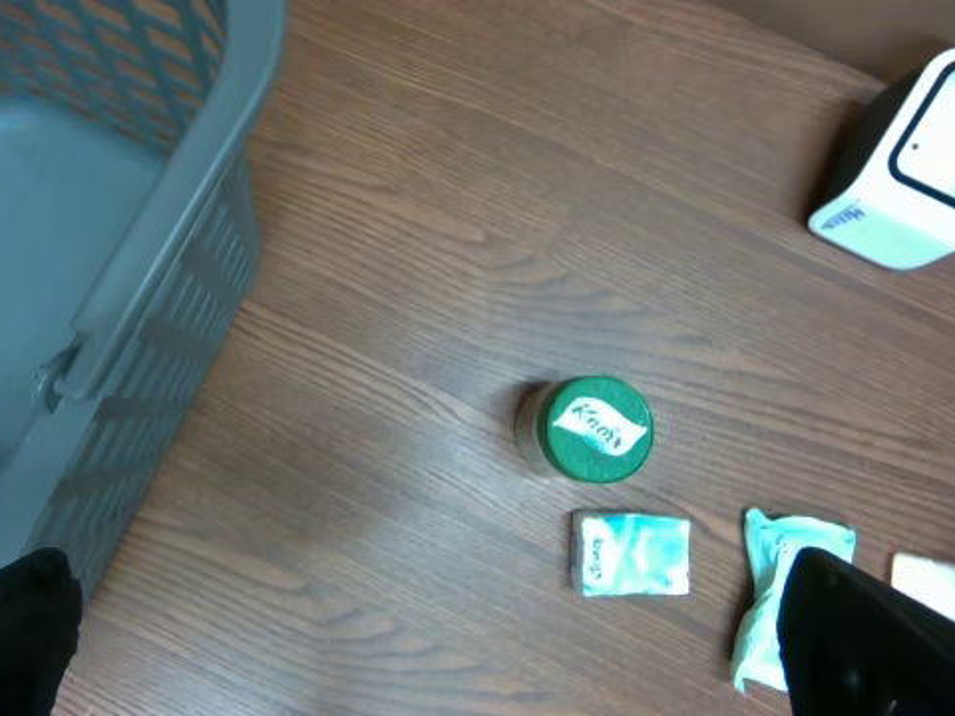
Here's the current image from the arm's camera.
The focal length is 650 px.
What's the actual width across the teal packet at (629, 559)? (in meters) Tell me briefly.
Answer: Around 0.054 metres across.
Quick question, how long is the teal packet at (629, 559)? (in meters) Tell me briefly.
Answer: Maybe 0.077 metres.
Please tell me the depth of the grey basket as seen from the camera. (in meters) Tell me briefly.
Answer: 0.445 metres, roughly.
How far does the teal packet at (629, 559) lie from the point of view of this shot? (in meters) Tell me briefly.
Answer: Approximately 0.435 metres.
